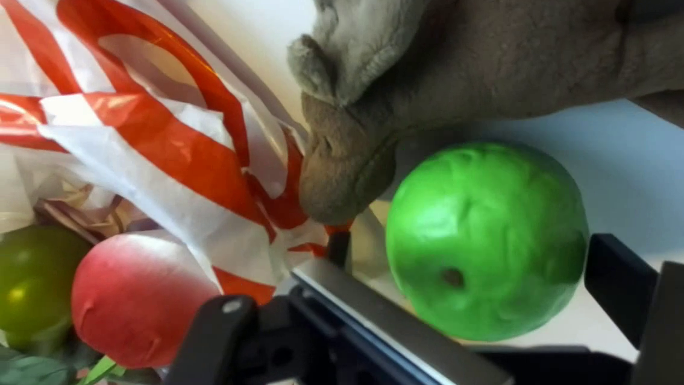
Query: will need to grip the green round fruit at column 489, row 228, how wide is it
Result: 6.9cm
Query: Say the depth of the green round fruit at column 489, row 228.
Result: 14.1cm
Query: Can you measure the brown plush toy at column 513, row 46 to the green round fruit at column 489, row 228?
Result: 5.6cm
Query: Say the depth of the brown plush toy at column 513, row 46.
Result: 12.8cm
